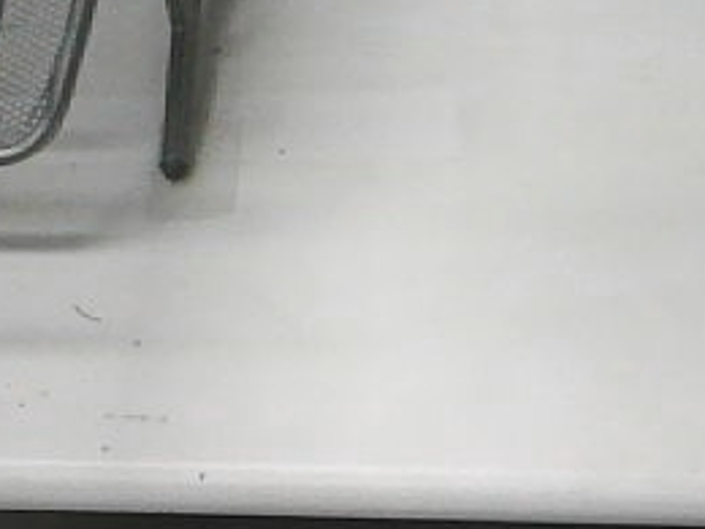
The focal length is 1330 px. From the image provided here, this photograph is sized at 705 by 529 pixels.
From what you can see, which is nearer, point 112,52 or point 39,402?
point 39,402

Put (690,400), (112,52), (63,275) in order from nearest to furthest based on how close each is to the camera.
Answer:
(690,400)
(63,275)
(112,52)

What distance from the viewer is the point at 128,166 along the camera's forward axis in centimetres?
46.8

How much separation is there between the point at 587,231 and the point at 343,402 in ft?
0.33

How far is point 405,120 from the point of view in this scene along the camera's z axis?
468mm

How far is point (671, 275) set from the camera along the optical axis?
423 mm

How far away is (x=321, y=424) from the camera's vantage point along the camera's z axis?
40.7cm

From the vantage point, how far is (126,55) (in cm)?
49.5

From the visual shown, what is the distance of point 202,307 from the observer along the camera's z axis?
0.43 metres

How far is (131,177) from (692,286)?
0.630 ft

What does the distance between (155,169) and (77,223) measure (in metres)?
0.03

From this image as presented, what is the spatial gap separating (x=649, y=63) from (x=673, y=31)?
17 mm

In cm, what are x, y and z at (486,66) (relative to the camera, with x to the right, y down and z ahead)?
(4.7, -6.9, 47.7)

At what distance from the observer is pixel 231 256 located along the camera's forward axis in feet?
1.46

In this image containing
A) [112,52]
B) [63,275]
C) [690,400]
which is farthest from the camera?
[112,52]

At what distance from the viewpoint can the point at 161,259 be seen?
17.54 inches

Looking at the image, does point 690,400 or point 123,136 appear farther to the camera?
point 123,136

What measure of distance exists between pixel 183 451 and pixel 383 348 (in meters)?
0.07

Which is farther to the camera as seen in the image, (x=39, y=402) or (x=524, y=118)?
(x=524, y=118)

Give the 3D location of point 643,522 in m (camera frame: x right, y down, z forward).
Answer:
(0.087, 0.077, 0.391)

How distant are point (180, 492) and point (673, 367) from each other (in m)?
0.16

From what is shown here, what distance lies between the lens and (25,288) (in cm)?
44.5

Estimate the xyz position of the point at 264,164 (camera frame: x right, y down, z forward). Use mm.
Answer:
(-30, -34, 463)
